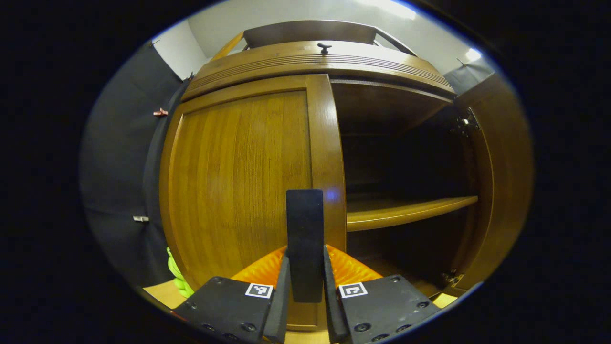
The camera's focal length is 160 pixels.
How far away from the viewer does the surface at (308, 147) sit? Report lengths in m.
The range from the camera to the surface at (308, 147) is 0.158 metres.
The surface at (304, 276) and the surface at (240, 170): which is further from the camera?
Between the surface at (304, 276) and the surface at (240, 170), the one lying at greater depth is the surface at (240, 170).
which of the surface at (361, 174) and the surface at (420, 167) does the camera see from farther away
Depth comparison of the surface at (361, 174) and the surface at (420, 167): the farther is the surface at (361, 174).
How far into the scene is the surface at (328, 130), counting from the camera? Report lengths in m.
Relative to the camera, the surface at (328, 130) sits at a depth of 0.156 metres.
